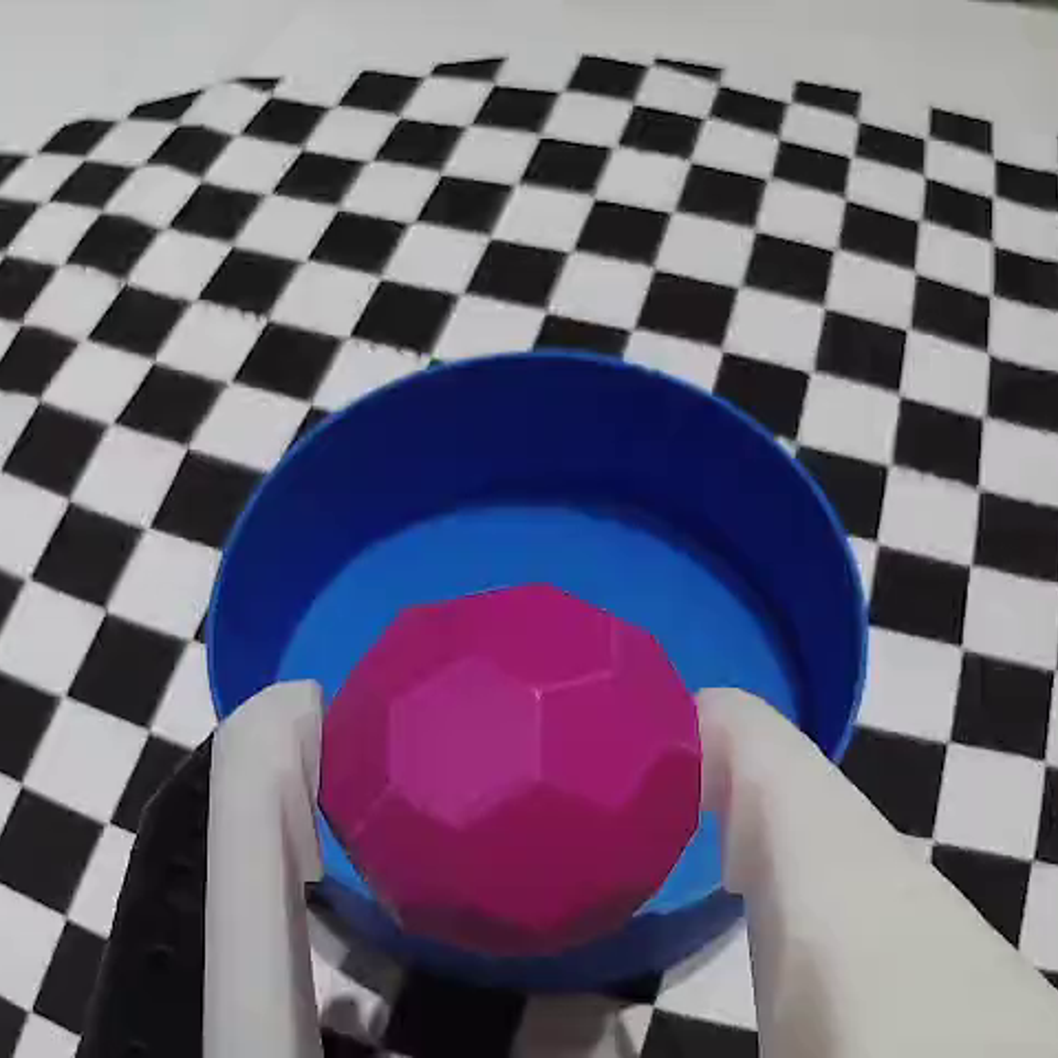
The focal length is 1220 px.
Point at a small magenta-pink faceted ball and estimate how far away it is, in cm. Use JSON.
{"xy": [514, 750], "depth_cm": 10.4}
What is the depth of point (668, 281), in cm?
27.2
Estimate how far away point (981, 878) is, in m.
0.194
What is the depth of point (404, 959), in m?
0.177
